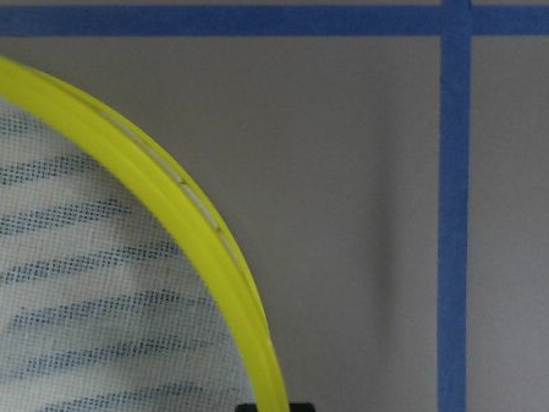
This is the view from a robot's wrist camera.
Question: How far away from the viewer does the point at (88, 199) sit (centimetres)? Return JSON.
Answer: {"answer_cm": 15.3}

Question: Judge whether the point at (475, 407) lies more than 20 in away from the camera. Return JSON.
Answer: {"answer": false}

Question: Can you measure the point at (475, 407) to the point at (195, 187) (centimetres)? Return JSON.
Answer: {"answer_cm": 12.0}

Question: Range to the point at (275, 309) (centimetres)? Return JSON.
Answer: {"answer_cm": 18.7}

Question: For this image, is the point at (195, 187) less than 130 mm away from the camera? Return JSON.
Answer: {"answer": false}

